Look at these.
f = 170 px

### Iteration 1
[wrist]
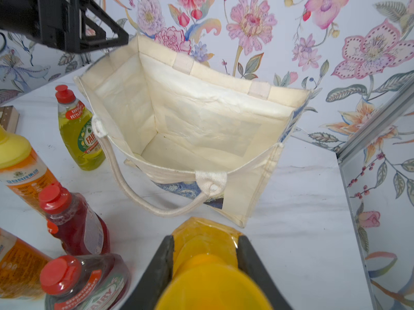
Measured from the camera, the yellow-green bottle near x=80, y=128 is 37.7 centimeters away.
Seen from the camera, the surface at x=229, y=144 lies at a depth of 43.6 centimeters.
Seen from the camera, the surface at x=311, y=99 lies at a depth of 61.8 centimeters.

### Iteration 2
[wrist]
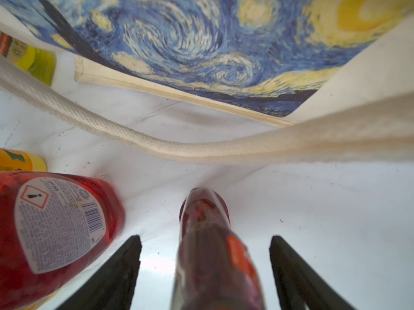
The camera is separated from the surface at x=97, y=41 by 12.1 centimeters.

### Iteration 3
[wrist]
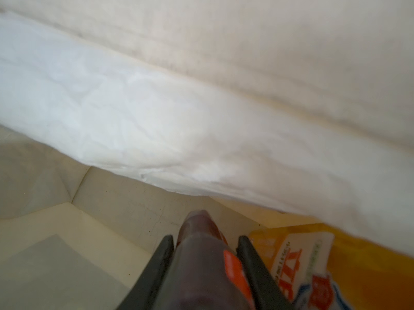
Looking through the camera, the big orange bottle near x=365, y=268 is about 8.2 centimeters away.

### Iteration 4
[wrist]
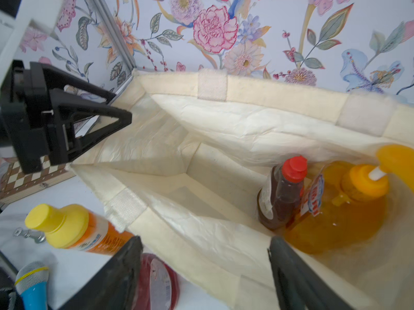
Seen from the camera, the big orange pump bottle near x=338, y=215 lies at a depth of 20.9 centimeters.
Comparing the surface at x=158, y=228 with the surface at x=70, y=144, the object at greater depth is the surface at x=158, y=228.
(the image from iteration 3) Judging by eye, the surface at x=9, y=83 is 6.6 centimeters from the camera.
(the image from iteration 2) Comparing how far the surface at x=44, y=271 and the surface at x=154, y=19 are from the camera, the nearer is the surface at x=154, y=19.
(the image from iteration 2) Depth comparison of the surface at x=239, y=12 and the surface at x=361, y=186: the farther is the surface at x=361, y=186.
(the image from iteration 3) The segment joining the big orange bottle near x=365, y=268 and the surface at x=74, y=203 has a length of 30.6 centimeters.
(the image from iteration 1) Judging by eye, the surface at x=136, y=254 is 36.1 centimeters from the camera.
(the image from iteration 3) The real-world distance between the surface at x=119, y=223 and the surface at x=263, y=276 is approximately 22.9 centimeters.
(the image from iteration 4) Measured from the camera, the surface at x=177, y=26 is 56.7 centimeters away.
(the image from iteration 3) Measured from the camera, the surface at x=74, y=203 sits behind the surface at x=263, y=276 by 17.7 centimeters.
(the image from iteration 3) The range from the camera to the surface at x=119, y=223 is 24.0 centimeters.
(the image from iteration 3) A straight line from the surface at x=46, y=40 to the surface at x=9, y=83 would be 2.2 centimeters long.
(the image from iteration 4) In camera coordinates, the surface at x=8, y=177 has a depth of 52.1 centimeters.
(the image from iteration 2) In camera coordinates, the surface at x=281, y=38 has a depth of 10.1 centimeters.
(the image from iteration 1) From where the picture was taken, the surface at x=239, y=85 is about 31.0 centimeters away.
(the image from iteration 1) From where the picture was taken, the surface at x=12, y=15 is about 17.3 centimeters away.
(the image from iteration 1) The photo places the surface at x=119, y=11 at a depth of 62.9 centimeters.
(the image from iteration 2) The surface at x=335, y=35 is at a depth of 9.5 centimeters.
